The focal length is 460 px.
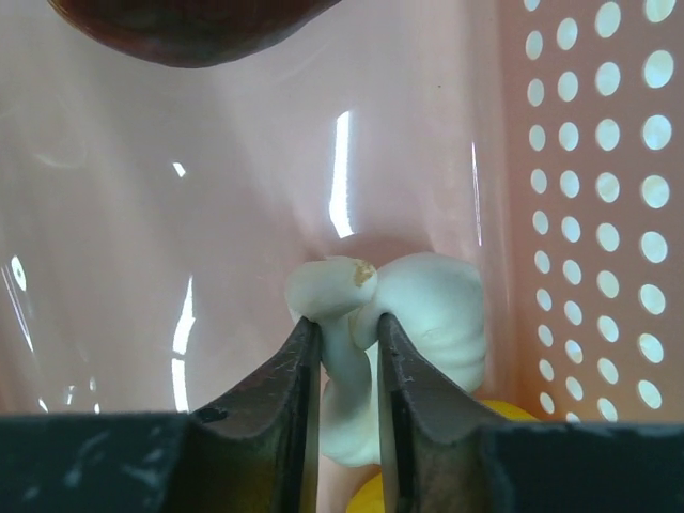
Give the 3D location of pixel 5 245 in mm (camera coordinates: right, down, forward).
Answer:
(-108, -4, 153)

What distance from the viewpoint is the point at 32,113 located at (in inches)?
5.74

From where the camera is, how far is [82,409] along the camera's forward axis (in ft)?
0.553

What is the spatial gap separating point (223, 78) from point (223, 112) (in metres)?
0.011

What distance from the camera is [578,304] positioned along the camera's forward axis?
15.3 centimetres

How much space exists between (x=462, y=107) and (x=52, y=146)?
0.457 ft

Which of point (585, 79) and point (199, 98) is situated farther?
point (199, 98)

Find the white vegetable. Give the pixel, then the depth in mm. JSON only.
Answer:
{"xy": [430, 305], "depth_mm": 157}

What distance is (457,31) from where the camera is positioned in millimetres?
164

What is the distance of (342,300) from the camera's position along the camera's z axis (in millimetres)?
131

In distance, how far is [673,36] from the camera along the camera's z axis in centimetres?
10.3

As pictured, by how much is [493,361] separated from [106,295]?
0.505 ft

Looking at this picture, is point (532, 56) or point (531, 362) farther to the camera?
point (531, 362)

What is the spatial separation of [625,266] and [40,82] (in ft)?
0.604

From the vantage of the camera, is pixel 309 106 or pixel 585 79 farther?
pixel 309 106

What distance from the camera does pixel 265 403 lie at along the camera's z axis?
0.261 feet

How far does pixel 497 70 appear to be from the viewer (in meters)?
0.168

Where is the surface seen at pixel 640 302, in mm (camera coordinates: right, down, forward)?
(86, 13, 128)
